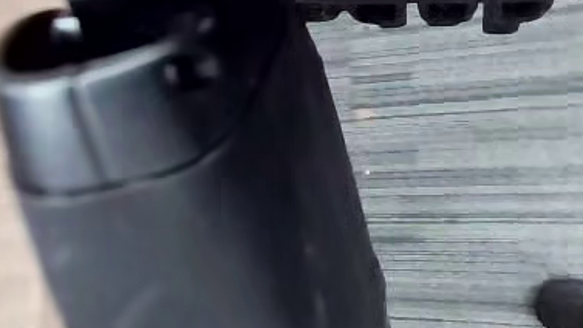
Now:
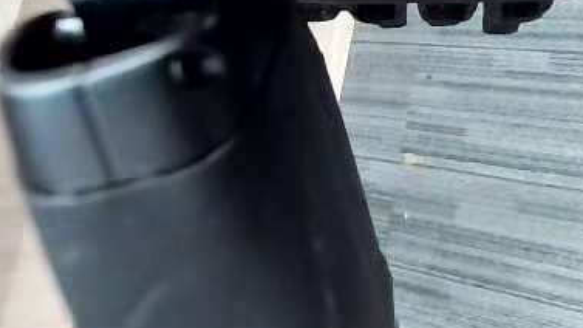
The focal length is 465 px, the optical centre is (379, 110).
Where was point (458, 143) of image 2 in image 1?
[407, 88]
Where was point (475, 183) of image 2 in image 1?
[430, 123]
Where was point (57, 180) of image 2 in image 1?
on the gripper
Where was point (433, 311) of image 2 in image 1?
[412, 257]
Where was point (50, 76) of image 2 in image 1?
on the gripper
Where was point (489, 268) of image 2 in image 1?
[458, 202]
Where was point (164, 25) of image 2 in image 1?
on the gripper
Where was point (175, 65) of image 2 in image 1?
on the gripper
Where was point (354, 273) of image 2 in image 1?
on the gripper
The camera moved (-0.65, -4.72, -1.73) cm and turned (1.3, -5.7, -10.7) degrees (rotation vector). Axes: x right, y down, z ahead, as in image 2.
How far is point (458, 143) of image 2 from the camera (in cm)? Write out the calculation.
Match in image 1: (407, 88)
Lens distortion: small
Without the rotation = (407, 88) rotated by (-1.3, 5.7, 10.7) degrees = (456, 108)
Shift in y = 108 − 143 = -35 px
Pixels from centre = 108 − 110 = -2 px
Depth = (focal length × move down − pixels from centre × move ahead) ÷ shift = (465 × (-4.72) − (-2) × (-1.73)) ÷ (-35) = (-2194.8 − 3.46) ÷ (-35) = -2198.26 ÷ (-35) = 62.8 cm
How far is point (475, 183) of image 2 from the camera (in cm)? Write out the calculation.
Match in image 1: (430, 123)
Lens distortion: small
Without the rotation = (430, 123) rotated by (-1.3, 5.7, 10.7) degrees = (473, 148)
Shift in y = 148 − 183 = -35 px
Pixels from centre = 148 − 110 = 38 px
Depth = (focal length × move down − pixels from centre × move ahead) ÷ shift = (465 × (-4.72) − 38 × (-1.73)) ÷ (-35) = (-2194.8 − (-65.74)) ÷ (-35) = -2129.06 ÷ (-35) = 60.8 cm
